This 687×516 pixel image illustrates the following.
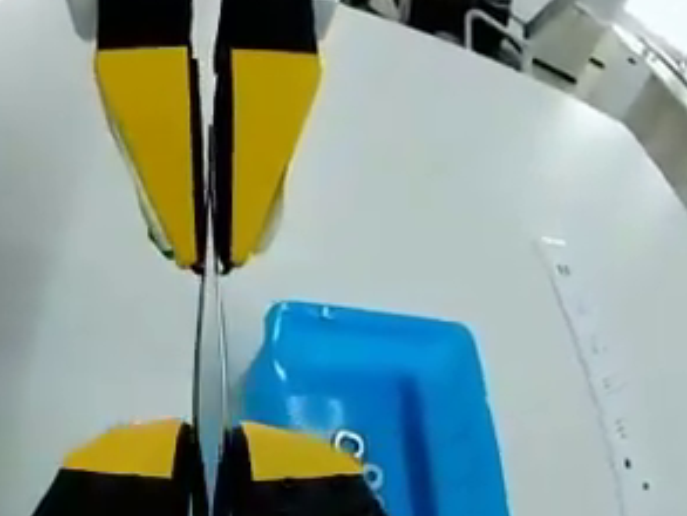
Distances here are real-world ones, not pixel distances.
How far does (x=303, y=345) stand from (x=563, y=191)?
466mm

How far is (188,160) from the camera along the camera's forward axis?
0.094 m

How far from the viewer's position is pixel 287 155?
0.333 feet

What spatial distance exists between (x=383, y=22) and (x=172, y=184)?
0.720 m

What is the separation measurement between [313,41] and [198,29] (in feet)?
1.459

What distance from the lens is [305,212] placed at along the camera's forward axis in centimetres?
36.3

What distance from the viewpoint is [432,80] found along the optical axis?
24.71 inches

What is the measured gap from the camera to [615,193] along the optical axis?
0.673m

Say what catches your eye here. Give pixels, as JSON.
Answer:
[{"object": "tweezers", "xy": [207, 313]}]

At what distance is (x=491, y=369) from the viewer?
344mm

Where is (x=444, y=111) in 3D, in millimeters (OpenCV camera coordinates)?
(128, -172, 577)

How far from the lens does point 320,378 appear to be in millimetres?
274

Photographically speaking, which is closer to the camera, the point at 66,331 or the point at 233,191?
the point at 233,191

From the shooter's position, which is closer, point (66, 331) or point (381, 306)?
point (66, 331)

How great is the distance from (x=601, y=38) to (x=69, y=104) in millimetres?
3592

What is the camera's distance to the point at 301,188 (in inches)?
14.83

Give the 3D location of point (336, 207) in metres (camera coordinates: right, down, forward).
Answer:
(-0.005, -0.038, 0.380)

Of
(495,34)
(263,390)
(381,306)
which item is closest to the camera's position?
(263,390)
